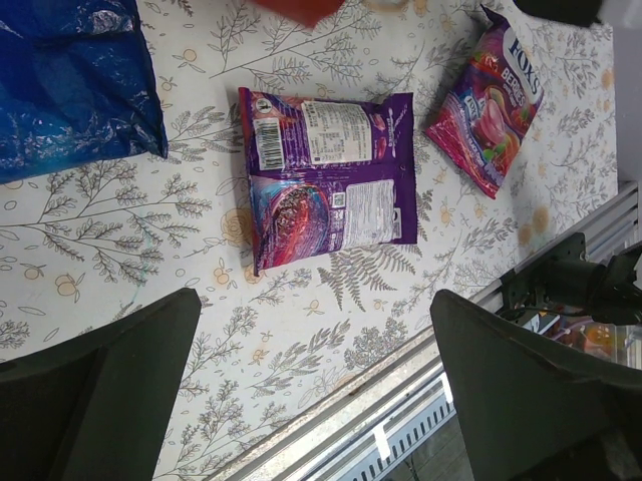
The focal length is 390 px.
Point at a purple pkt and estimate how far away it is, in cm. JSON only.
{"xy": [331, 162], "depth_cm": 29.9}
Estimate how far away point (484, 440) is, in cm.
10.4
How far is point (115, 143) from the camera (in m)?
0.229
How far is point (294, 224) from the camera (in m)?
0.292
